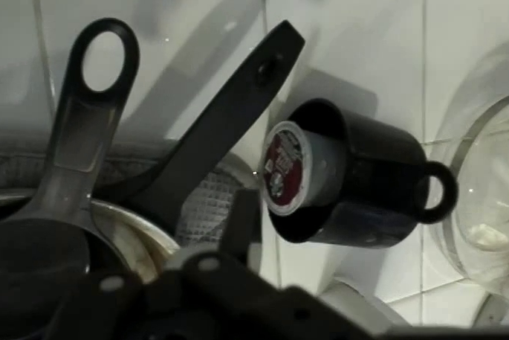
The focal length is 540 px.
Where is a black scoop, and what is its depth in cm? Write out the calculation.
Location: (380, 164)
Edge pixels: (352, 246), (381, 122)
Apparent size = sqrt((381 - 352)^2 + (246 - 122)^2) = 127 px
Actual size: about 6.4 cm
Distance from the camera = focal length * actual size / apparent size = 540 * 6.4 / 127 = 27.2 cm
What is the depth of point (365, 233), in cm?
26.9
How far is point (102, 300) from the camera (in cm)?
10.2
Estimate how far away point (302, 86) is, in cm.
31.8
